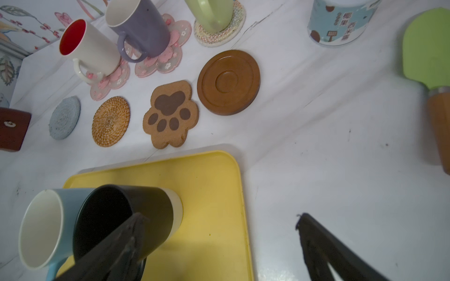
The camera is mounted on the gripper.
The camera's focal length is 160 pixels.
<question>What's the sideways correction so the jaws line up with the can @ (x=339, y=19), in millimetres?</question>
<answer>150 millimetres to the right</answer>
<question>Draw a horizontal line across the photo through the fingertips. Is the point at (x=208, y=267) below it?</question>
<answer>Yes</answer>
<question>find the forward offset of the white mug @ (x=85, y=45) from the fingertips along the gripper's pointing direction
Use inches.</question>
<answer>11.5 inches</answer>
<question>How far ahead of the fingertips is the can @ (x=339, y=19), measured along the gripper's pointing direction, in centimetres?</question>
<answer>16.5 centimetres</answer>
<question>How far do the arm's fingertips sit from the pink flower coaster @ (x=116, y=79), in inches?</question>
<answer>16.0 inches</answer>
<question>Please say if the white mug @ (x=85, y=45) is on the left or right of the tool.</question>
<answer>Left</answer>
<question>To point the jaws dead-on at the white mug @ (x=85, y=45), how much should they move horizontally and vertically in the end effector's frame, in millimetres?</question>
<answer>260 millimetres to the left / 92 millimetres up</answer>
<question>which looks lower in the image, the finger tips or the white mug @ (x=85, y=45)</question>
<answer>The finger tips</answer>
